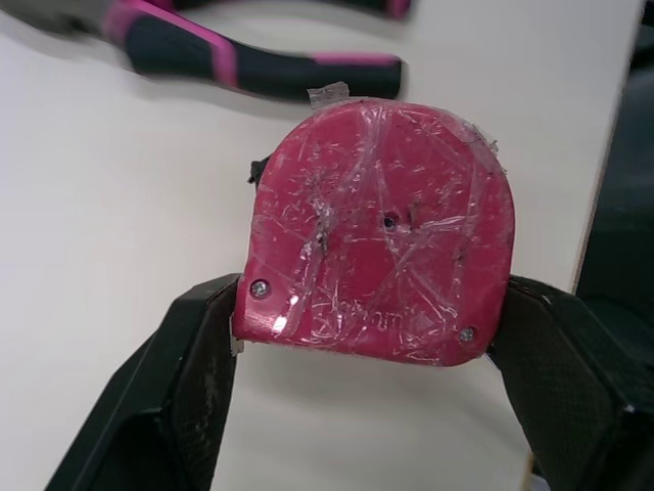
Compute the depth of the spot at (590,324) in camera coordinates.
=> Measured from the camera, the spot at (590,324) is 6.8 centimetres away.
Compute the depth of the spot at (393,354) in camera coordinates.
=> Measured from the camera, the spot at (393,354) is 8.3 centimetres away.
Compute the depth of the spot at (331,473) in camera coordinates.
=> Measured from the camera, the spot at (331,473) is 9.5 centimetres away.
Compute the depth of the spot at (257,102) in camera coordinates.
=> Measured from the camera, the spot at (257,102) is 13.4 centimetres away.
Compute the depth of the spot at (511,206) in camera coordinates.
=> Measured from the camera, the spot at (511,206) is 8.6 centimetres away.
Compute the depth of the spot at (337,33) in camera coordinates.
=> Measured from the camera, the spot at (337,33) is 13.7 centimetres away.
